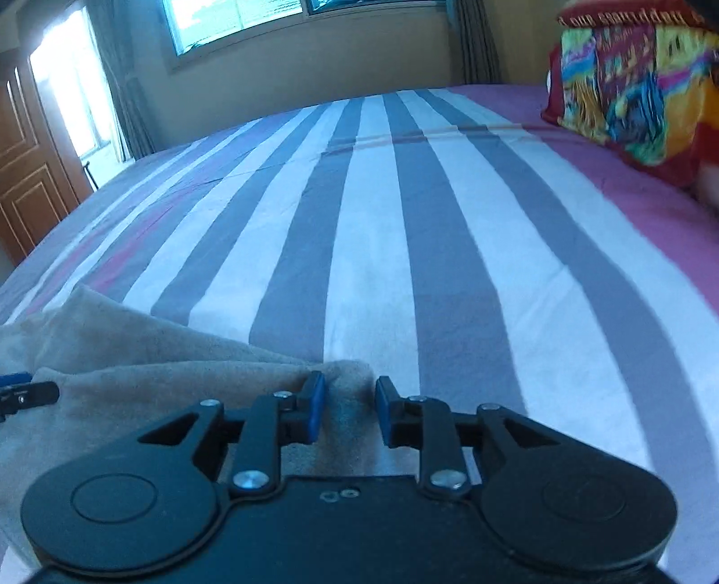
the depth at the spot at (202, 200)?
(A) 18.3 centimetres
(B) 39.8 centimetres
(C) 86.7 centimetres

(B)

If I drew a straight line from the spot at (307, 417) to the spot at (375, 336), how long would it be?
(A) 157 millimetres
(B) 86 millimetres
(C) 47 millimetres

(B)

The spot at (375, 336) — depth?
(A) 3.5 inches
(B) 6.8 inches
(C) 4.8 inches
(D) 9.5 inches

(B)

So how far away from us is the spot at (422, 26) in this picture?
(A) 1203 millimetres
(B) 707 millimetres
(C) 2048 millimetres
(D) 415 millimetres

(A)

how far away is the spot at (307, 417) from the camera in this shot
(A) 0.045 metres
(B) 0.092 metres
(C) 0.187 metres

(B)

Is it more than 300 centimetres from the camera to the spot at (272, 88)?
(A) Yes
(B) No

(B)

